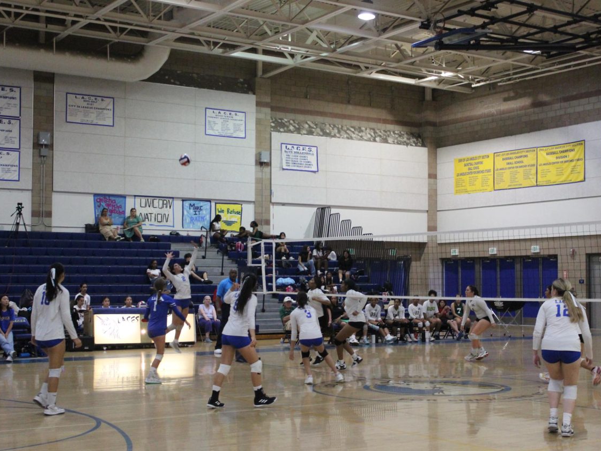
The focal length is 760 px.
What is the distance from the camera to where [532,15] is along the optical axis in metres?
21.7

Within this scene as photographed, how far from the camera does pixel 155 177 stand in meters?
25.3

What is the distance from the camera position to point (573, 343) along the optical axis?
7.74 meters

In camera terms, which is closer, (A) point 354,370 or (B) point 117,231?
(A) point 354,370

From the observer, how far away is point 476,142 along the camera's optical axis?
96.9 feet

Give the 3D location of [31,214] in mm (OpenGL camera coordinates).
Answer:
(-8220, 328, -23163)

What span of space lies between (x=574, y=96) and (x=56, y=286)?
22.1 metres

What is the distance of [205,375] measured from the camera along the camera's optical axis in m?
13.0

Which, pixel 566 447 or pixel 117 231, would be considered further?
pixel 117 231

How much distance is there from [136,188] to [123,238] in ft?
6.48

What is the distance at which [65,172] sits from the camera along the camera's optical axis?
23.8 m

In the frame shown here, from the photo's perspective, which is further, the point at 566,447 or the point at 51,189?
the point at 51,189

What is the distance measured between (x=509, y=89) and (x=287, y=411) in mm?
22384

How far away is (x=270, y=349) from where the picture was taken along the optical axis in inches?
699

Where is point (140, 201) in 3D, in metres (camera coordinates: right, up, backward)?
(-5.29, 0.78, -24.99)

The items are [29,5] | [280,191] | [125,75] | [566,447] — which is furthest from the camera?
[280,191]

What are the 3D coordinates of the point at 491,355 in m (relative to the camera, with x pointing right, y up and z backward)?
(4.21, -2.87, -16.72)

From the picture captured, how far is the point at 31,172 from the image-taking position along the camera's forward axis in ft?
76.3

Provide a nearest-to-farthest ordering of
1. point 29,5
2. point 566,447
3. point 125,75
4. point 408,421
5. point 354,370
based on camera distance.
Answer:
point 566,447
point 408,421
point 354,370
point 29,5
point 125,75

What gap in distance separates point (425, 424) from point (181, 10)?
16.5 metres

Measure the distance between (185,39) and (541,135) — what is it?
515 inches

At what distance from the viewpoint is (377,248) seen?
29238 millimetres

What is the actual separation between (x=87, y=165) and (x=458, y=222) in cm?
1452
